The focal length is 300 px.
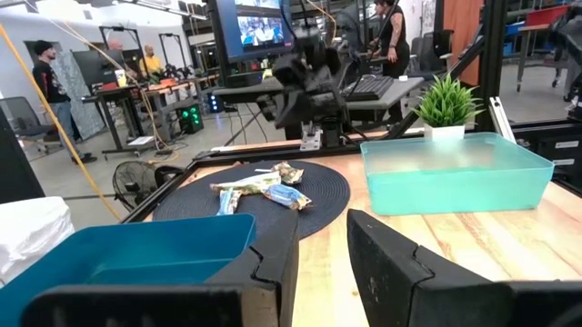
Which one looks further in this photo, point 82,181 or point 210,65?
point 210,65

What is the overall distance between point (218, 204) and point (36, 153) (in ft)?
17.872

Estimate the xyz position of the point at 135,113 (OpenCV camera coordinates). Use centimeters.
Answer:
(-210.5, -71.0, 388.8)

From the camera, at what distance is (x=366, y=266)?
0.085 m

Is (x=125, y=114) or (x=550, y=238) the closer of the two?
(x=550, y=238)

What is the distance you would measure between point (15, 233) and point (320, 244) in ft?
4.611

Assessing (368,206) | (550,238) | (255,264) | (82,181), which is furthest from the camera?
(82,181)

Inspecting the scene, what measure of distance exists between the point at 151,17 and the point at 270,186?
16.101 feet

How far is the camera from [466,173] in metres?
0.415

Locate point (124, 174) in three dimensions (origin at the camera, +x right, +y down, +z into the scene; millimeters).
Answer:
(-1175, 58, 2031)

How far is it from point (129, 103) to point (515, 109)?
456.1cm

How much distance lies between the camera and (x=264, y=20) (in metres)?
1.189

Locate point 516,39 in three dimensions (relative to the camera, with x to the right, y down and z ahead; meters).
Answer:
(3.227, -1.835, 4.201)

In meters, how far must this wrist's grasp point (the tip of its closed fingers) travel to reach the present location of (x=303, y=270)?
0.288

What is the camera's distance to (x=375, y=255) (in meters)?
0.078

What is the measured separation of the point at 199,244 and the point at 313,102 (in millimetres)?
319

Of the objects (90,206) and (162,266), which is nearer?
(162,266)

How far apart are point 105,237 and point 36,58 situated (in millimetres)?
4470

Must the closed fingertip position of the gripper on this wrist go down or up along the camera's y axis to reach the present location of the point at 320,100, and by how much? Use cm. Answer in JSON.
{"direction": "up", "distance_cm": 14.2}

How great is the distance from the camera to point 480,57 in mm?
658

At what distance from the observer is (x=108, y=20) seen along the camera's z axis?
13.420 feet

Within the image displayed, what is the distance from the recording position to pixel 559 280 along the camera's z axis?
12.05 inches

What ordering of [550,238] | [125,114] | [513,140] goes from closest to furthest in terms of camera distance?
[550,238] < [513,140] < [125,114]

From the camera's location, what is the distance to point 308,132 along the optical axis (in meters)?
0.856

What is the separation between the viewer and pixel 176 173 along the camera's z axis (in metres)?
0.723

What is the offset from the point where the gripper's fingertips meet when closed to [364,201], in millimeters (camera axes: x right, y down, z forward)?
(114, 42, 407)

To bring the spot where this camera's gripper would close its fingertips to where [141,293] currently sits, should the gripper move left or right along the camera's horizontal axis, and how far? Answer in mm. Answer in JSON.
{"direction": "left", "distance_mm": 28}
